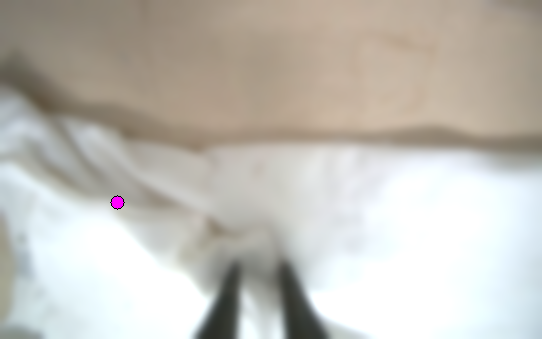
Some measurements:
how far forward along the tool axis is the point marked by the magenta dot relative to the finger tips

0.7 inches

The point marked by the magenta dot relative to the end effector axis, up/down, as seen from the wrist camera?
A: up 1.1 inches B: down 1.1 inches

A

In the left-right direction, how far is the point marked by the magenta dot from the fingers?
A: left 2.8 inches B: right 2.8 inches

A

